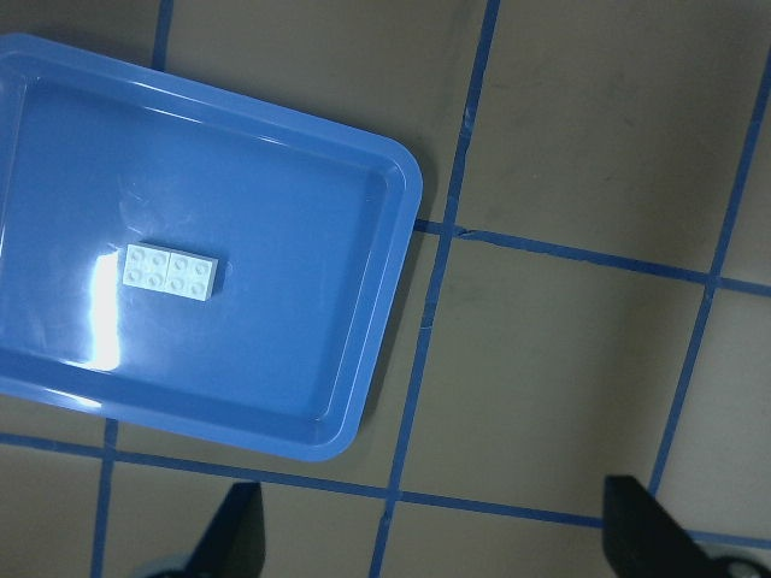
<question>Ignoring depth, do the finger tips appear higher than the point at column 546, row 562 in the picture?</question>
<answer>Yes.</answer>
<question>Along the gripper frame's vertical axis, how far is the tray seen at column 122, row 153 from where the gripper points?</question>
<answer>Up 132mm.</answer>
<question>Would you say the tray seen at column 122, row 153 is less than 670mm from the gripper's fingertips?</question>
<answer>Yes.</answer>
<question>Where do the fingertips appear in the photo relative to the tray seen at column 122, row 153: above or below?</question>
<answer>Below.</answer>
